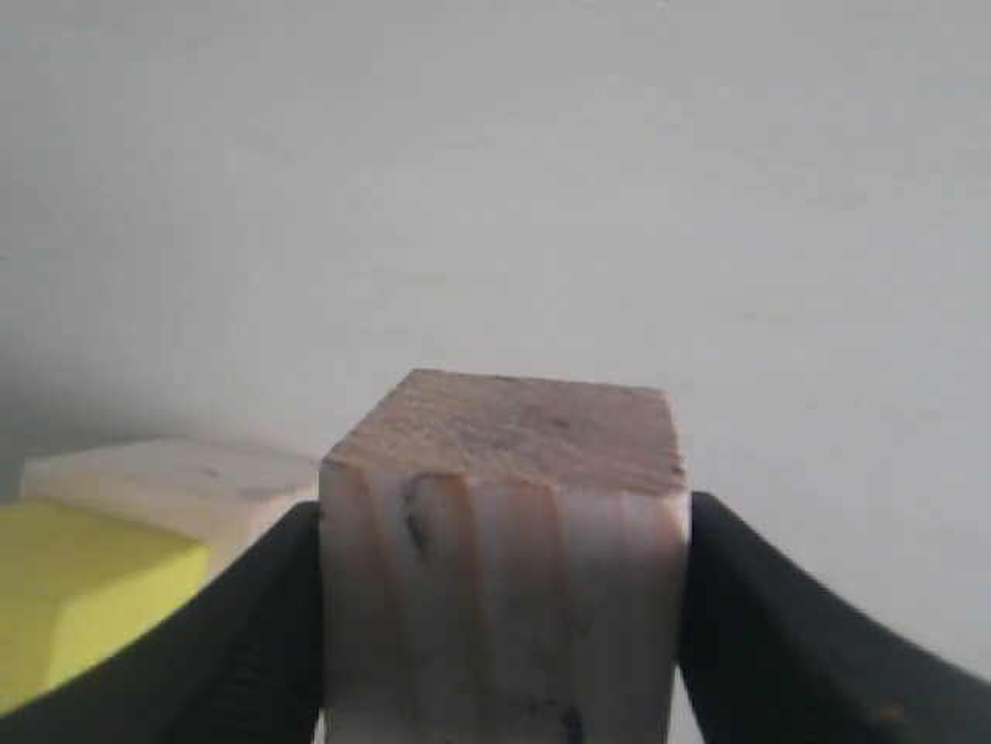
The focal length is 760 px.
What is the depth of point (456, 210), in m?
0.301
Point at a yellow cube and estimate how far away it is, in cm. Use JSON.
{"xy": [90, 580], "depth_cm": 19.1}
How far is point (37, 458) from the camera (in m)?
0.332
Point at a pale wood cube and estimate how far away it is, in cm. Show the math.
Location: (504, 515)
Edges: (322, 557), (685, 557)
Apparent size = 685 - 322 = 363 px
Real size: about 5.0 cm
Depth = focal length * real size / apparent size = 760 * 5.0 / 363 = 10.5 cm
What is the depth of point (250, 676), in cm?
8.4
